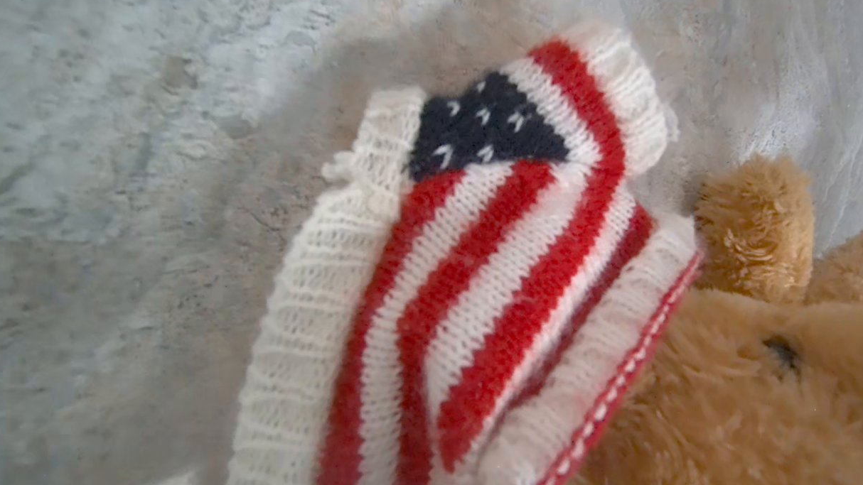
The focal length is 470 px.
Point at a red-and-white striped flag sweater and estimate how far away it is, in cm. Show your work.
Pixel: (471, 287)
Edge pixels: (285, 256), (602, 431)
Span in pixels = sqrt((602 - 285)^2 + (431 - 256)^2) = 362 px
Real span: about 7.1 cm
Depth = focal length * real span / span in pixels = 470 * 7.1 / 362 = 9.2 cm
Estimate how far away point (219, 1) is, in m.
0.099
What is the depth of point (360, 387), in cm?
9.6
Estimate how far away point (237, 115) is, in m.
0.103
